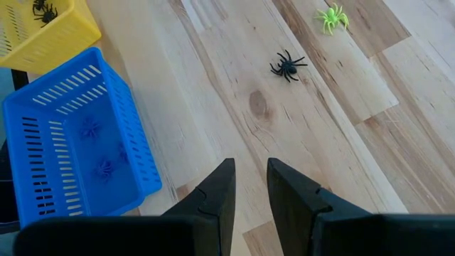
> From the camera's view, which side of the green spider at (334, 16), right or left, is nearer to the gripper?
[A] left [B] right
[A]
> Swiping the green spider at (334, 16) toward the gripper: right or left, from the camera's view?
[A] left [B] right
[A]
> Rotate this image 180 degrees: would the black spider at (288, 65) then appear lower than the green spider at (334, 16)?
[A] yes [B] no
[B]
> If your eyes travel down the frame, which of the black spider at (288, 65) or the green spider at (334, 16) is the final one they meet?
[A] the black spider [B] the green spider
[A]
